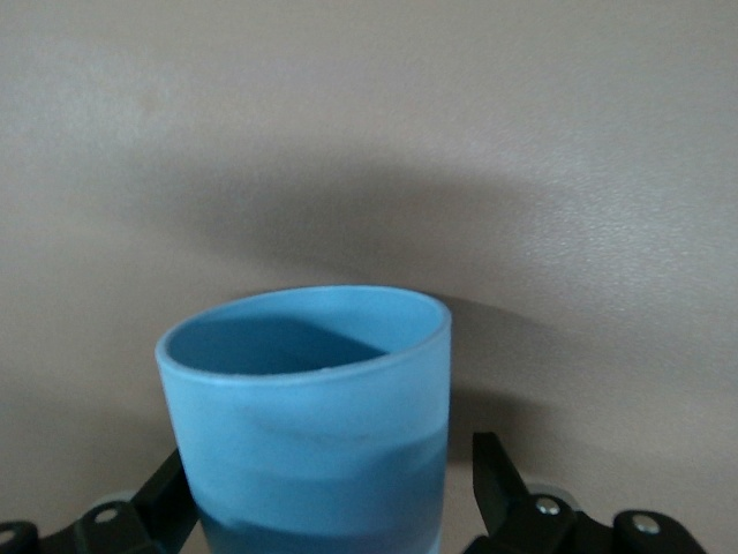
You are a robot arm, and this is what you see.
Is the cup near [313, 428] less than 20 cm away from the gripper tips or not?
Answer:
Yes
